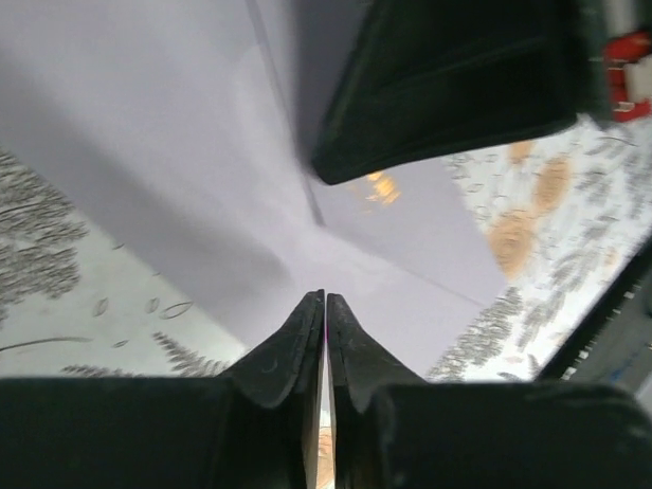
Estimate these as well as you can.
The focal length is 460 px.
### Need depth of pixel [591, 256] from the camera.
28.5 centimeters or so.

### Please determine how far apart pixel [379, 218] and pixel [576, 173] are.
Approximately 13.6 centimeters.

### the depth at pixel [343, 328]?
Looks like 10.8 centimeters.

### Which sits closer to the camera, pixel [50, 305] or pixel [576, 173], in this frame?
Pixel [50, 305], it seems.

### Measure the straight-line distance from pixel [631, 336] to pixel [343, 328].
Somewhere around 33.7 centimeters.

